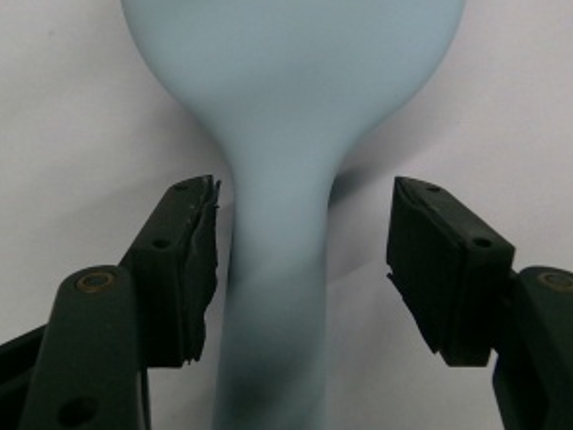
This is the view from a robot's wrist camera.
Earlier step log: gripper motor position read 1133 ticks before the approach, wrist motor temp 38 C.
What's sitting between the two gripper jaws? The handle of the pale blue-grey utensil is between the jaws.
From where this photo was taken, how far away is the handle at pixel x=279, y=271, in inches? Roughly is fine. 3 inches
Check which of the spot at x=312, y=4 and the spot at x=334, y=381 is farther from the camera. the spot at x=334, y=381
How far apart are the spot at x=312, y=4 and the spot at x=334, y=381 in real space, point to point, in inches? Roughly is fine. 4 inches
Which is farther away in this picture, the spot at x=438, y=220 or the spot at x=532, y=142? the spot at x=532, y=142
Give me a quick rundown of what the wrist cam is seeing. A smooth, pale blue-grey utensil with a wide head and narrow handle lies on a plain, whitish surface. Two dark gripper jaws are open on either side of the handle, with worn-looking edges on their pads. The utensil runs out of frame at the top and bottom.
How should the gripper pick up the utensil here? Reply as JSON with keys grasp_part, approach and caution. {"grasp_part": "the narrow handle, just below where it widens", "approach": "keep the handle centered between the jaws and close evenly from both sides", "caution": "the surface looks smooth, so check for slip before lifting"}
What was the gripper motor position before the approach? 1133 ticks
